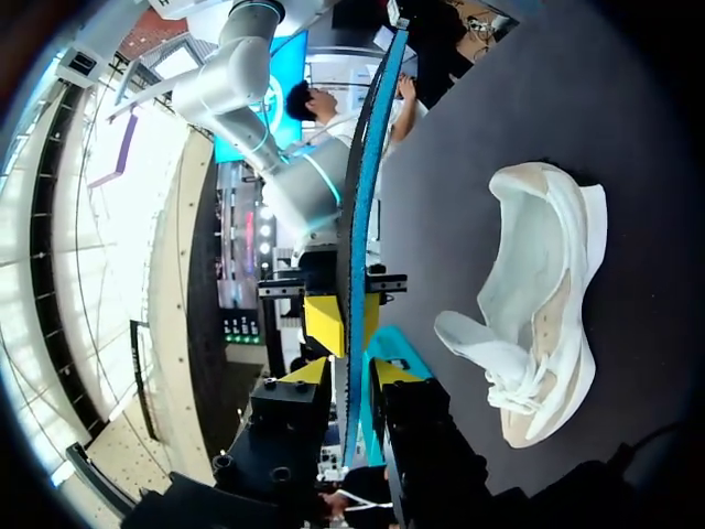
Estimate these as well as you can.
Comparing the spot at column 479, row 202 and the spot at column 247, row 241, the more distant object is the spot at column 247, row 241.
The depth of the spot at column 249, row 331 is 6.32m.
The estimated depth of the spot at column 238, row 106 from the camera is 0.30m.
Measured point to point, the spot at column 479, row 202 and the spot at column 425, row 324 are 0.33m apart.
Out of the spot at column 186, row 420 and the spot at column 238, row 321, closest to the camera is the spot at column 186, row 420.
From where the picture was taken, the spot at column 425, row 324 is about 0.55m away.
